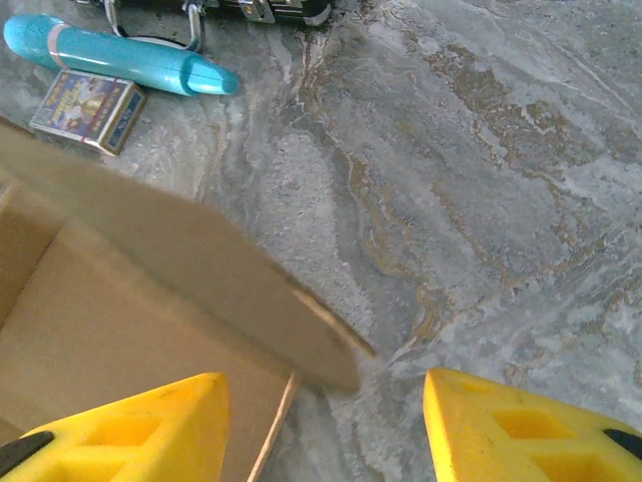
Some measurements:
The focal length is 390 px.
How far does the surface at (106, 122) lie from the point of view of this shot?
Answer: I'd say 30.6 cm.
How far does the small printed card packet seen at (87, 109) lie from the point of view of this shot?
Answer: I'd say 31.6 cm.
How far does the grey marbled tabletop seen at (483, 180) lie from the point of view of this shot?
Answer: I'd say 23.1 cm.
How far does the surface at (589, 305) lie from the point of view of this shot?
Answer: I'd say 19.7 cm.
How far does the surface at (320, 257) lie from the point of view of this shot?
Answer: I'd say 24.4 cm.
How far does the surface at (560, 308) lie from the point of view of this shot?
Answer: I'd say 20.0 cm.
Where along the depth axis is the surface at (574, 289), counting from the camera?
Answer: Close to 20.1 cm.
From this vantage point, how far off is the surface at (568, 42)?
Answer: Depth: 24.1 cm.
